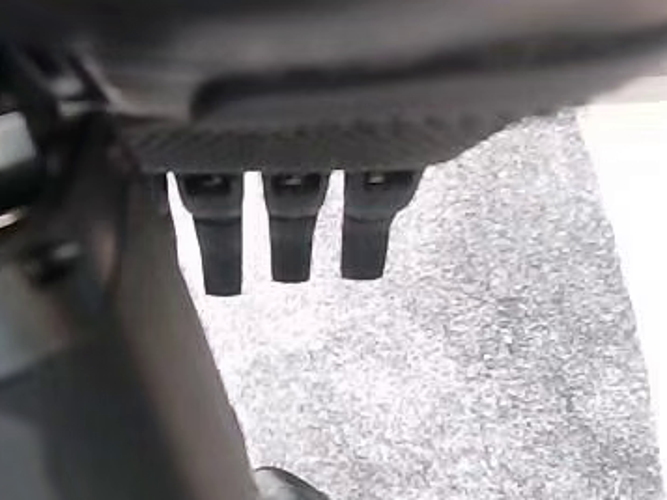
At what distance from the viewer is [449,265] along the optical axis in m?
0.64

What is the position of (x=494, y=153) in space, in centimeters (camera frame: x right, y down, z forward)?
(17.6, -10.5, 70.3)

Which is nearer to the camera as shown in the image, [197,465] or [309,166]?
[197,465]

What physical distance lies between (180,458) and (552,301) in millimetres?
613

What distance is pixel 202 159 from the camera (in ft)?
0.26

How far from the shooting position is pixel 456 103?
0.06 m

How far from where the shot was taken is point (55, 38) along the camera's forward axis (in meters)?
0.05

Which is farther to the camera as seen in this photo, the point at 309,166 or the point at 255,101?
the point at 309,166

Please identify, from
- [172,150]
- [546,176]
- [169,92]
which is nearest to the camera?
[169,92]

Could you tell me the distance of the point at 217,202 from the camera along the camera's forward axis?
13.0 centimetres

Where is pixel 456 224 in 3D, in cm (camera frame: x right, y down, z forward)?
(13.1, -2.5, 66.2)

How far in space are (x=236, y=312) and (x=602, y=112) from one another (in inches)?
18.64

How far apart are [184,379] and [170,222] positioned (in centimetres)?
2.0

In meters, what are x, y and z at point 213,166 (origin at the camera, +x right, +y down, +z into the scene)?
(-0.017, -0.012, 0.082)

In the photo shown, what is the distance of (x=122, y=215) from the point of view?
0.06m

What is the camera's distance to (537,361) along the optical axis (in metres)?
0.59

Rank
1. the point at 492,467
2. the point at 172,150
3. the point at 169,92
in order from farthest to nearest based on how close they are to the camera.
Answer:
the point at 492,467, the point at 172,150, the point at 169,92

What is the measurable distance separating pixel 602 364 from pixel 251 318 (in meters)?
0.35

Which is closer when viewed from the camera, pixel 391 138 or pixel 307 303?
pixel 391 138

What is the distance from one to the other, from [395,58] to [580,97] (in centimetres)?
2.2

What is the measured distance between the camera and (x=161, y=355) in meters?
0.06

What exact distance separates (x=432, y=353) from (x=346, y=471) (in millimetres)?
149

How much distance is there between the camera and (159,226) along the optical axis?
0.06 m
